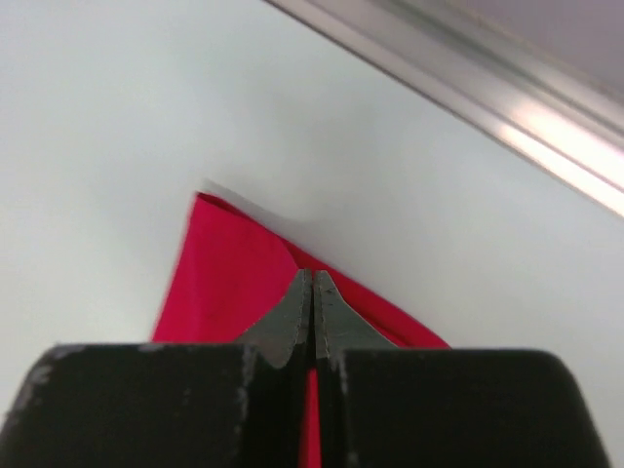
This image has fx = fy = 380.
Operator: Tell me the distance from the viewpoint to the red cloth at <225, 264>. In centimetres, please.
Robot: Somewhere near 21.8 cm.
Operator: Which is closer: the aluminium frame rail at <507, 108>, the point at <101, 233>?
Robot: The nearer one is the aluminium frame rail at <507, 108>.
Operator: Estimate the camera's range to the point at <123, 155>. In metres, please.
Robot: About 0.233 m from the camera.
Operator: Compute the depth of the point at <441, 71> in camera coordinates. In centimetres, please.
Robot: Roughly 20.6 cm from the viewpoint.
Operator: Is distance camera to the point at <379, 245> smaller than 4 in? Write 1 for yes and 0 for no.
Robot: 0
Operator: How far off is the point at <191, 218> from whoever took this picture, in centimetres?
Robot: It's about 22.2 cm away.
